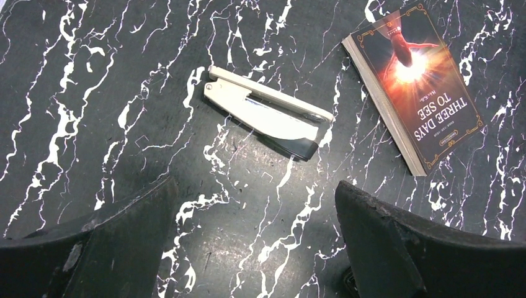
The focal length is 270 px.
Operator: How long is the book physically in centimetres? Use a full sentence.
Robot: The longest visible dimension of the book is 20.7 cm.
